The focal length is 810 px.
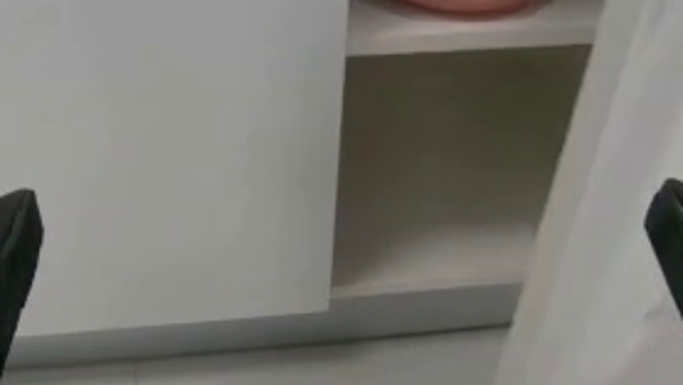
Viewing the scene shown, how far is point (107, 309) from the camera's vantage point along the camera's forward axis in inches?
30.08

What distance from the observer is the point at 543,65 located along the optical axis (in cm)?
114.0

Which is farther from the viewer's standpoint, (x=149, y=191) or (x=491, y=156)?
(x=491, y=156)

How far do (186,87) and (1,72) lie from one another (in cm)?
14.1

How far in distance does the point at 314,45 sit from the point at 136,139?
0.16 m

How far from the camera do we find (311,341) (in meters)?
0.93

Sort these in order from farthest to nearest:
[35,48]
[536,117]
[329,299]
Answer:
[536,117] > [329,299] > [35,48]

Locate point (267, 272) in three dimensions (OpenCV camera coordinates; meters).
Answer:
(-0.074, 0.080, 0.787)

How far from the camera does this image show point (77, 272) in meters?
0.73

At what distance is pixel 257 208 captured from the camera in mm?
737

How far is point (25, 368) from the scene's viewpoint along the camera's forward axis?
0.86 m

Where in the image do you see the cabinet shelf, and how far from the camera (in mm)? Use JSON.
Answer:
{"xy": [457, 35], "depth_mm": 699}

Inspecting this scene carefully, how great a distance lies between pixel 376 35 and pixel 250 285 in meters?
0.27

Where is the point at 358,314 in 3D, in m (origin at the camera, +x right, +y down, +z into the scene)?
(0.018, 0.141, 0.917)

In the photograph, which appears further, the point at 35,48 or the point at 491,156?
the point at 491,156

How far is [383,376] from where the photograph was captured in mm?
895

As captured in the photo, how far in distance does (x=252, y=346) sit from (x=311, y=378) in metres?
0.08

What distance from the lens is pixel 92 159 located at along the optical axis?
26.06 inches
